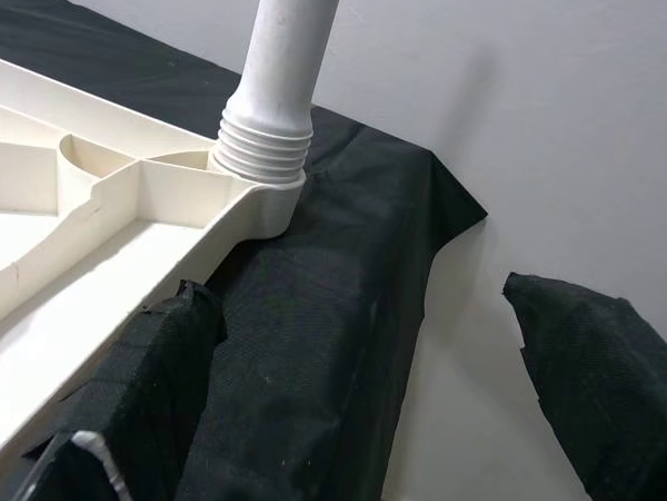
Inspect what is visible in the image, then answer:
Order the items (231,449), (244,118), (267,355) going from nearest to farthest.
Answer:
1. (231,449)
2. (267,355)
3. (244,118)

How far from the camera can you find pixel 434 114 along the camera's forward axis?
20.80 inches

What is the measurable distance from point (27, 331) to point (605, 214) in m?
0.55

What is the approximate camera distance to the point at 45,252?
0.20 meters

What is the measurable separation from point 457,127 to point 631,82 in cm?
17.5

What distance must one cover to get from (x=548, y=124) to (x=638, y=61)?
0.314 feet

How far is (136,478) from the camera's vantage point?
0.217ft

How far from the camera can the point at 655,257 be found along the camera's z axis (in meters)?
0.52

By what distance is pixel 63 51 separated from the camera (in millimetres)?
459

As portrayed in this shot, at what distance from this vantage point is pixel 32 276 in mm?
200

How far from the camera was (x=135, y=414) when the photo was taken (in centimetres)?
6.5

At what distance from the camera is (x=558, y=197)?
52.2 centimetres

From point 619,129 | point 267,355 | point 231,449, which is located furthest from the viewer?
point 619,129

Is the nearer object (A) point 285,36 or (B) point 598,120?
(A) point 285,36

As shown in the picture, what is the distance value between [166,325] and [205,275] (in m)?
0.14

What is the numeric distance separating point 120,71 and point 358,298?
37.2 cm

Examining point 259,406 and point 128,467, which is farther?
point 259,406

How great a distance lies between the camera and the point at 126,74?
46.8 cm

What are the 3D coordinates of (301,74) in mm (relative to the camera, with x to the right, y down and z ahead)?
(-19, -104, 268)

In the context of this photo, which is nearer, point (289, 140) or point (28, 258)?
point (28, 258)

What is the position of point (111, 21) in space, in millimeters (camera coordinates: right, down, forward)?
(-288, -297, 590)

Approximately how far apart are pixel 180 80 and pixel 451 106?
0.31 metres

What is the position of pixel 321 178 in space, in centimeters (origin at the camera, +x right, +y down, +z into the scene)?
(-1.1, -6.2, 39.8)
